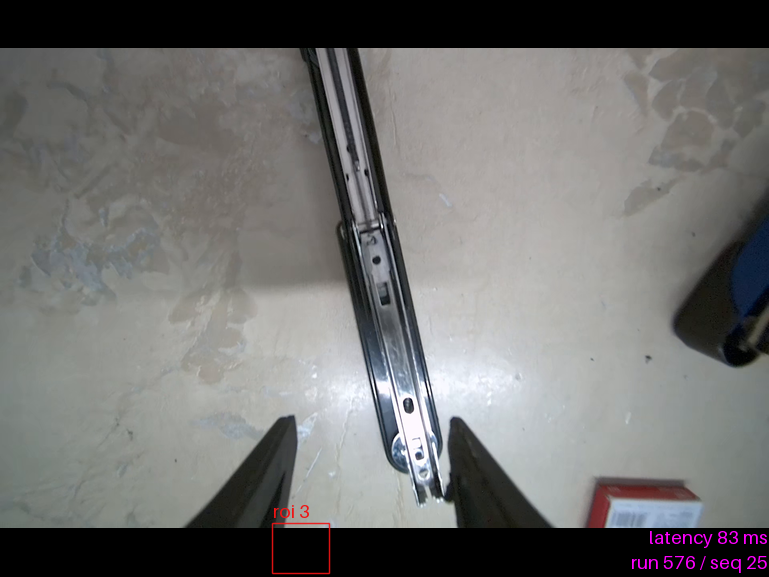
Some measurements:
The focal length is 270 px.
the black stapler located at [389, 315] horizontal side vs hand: Right.
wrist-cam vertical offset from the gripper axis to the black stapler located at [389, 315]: Up by 0.6 inches.
